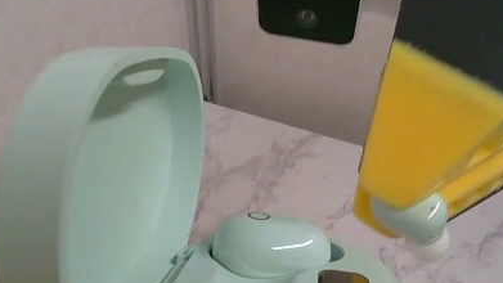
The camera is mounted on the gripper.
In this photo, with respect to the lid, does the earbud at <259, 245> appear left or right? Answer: Right
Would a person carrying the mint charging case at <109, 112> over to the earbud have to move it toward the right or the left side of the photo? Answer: Right
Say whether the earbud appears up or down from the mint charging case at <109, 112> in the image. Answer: Down
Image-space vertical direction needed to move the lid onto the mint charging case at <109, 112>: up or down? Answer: Up
